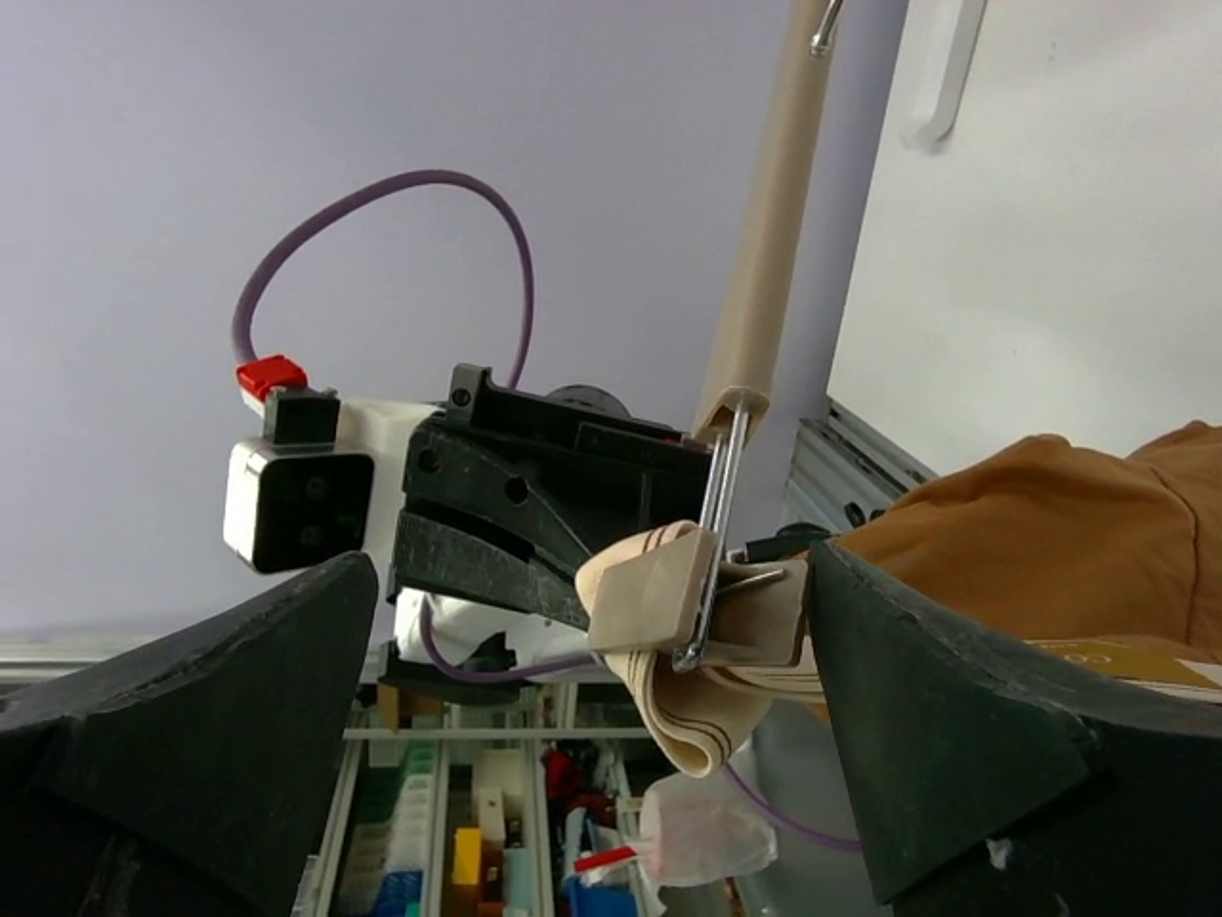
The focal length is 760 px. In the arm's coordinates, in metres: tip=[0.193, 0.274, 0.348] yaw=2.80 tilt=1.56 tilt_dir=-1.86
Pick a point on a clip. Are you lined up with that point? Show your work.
Clip: at (674, 593)
Spot straight below the gripper: (670, 568)
Gap right in the picture ≈ 0.000 m
Gap up in the picture ≈ -0.005 m
Picture right, in the arm's axes = (cos(yaw), sin(yaw)) = (cos(2.80), sin(2.80)) = (-0.942, 0.335)
Picture up, in the arm's axes = (-sin(yaw), cos(yaw)) = (-0.335, -0.942)
Move = gap right * picture right + gap up * picture up = 0.000 * (-0.942, 0.335) + (-0.005) * (-0.335, -0.942) = (0.002, 0.005) m
Target = tip + move = (0.193, 0.274) + (0.002, 0.005) = (0.195, 0.279) m
Distance to move = sqrt(0.002^2 + 0.005^2) = 0.005 m
Lined up (within 0.02 m)? 0.005 < 0.02, so yes
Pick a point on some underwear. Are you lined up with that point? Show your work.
Underwear: at (1070, 537)
Spot straight below the gripper: (670, 568)
Gap right in the picture ≈ -0.042 m, after correcting for the viewing angle (in raw pixels, the point is right of the landing spot)
Gap up in the picture ≈ 0.048 m
Picture right, in the arm's axes = (cos(yaw), sin(yaw)) = (cos(2.80), sin(2.80)) = (-0.942, 0.335)
Picture up, in the arm's axes = (-sin(yaw), cos(yaw)) = (-0.335, -0.942)
Move = gap right * picture right + gap up * picture up = -0.042 * (-0.942, 0.335) + 0.048 * (-0.335, -0.942) = (0.023, -0.059) m
Target = tip + move = (0.193, 0.274) + (0.023, -0.059) = (0.216, 0.215) m
Distance to move = sqrt(0.023^2 + (-0.059)^2) = 0.063 m
Lined up (within 0.02 m)? 0.063 >= 0.02, so no
